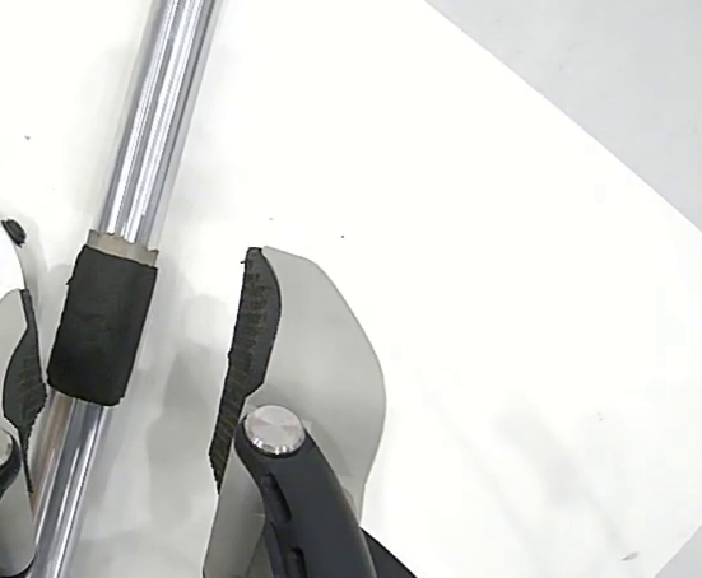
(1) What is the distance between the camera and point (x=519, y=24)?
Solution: 87.8 cm
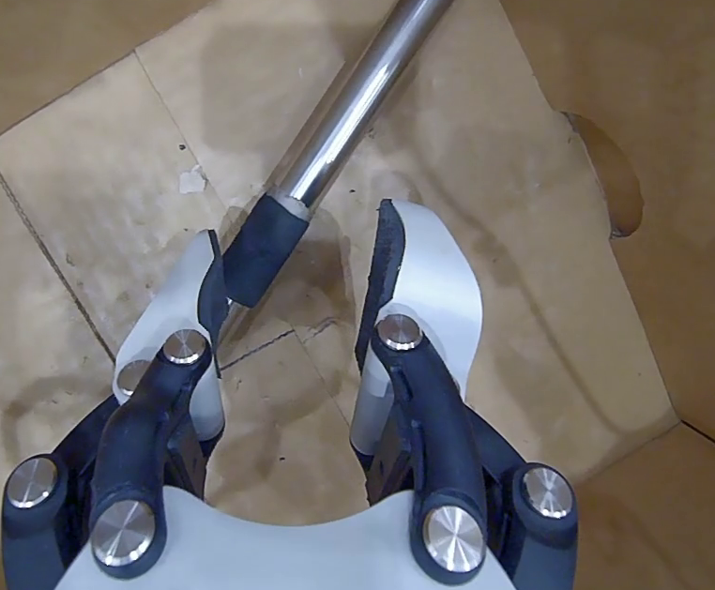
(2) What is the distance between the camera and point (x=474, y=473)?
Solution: 7.1 cm
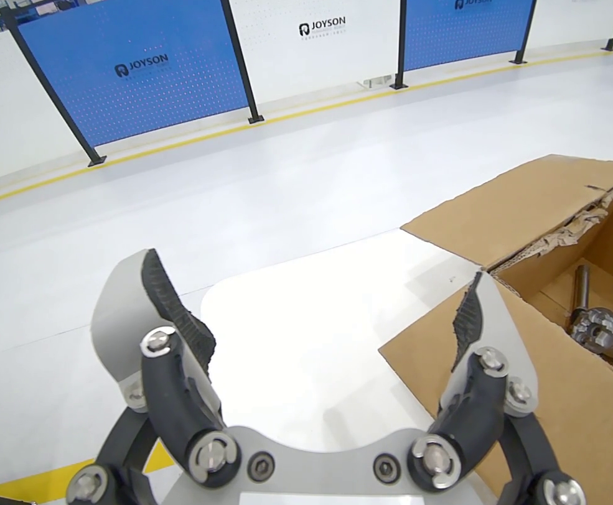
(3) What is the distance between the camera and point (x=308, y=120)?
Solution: 263.1 cm
